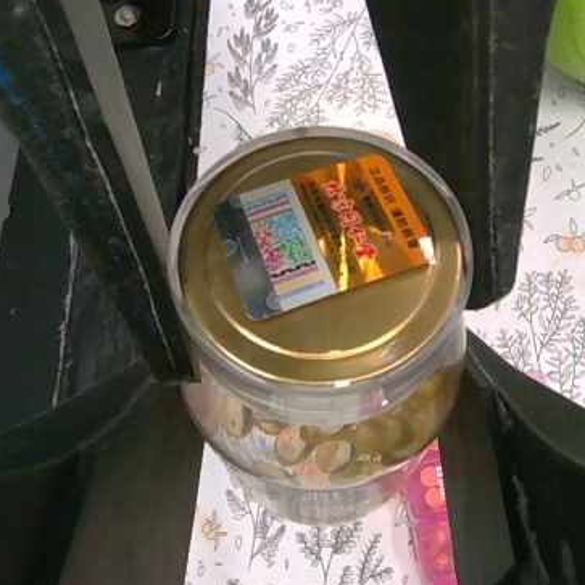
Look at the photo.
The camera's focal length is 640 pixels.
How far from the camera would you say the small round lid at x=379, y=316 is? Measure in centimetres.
about 7.7 cm
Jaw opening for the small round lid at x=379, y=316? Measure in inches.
about 1.5 in
